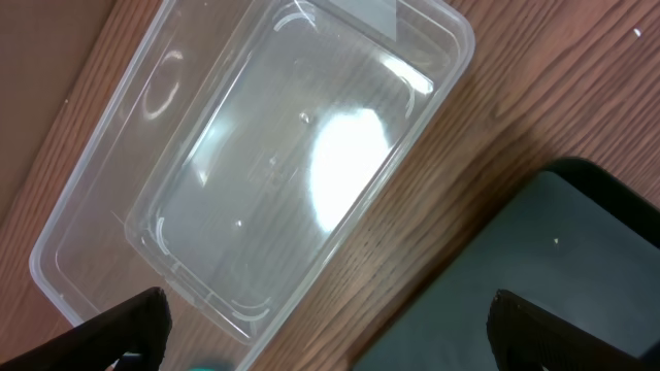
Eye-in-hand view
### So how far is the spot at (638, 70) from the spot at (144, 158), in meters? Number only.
0.434

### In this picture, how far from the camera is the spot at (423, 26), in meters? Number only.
0.276

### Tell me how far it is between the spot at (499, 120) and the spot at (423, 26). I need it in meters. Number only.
0.099

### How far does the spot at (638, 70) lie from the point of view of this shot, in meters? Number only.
0.244

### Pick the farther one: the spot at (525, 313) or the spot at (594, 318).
spot at (594, 318)

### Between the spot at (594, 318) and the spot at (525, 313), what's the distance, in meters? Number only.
0.258

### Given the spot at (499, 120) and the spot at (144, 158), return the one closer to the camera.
spot at (499, 120)

